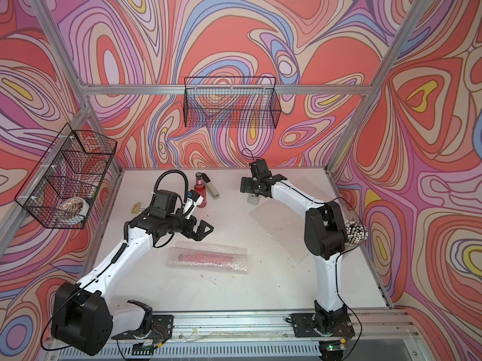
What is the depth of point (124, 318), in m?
0.55
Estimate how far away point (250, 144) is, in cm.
115.9
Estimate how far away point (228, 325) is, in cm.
76.6
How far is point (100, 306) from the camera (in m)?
0.40
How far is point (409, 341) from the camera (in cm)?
72.4
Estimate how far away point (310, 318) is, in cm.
75.7
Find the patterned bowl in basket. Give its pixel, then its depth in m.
(74, 209), 0.732 m
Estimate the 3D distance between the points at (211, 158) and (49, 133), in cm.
72.2
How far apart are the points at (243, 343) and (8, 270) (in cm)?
72.4
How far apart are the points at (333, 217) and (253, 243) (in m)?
0.42
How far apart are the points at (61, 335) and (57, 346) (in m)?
0.44
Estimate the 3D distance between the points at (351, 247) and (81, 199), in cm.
95.7
